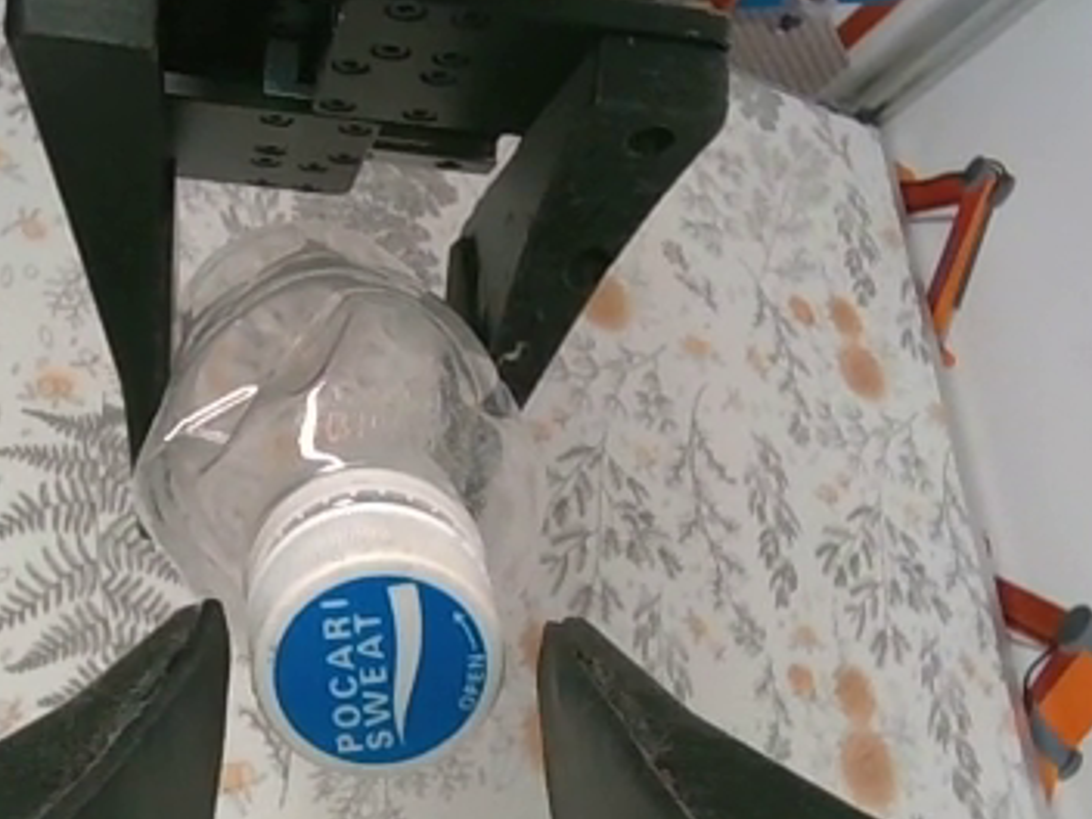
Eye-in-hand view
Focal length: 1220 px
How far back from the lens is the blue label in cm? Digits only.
13.9
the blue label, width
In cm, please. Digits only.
2.5
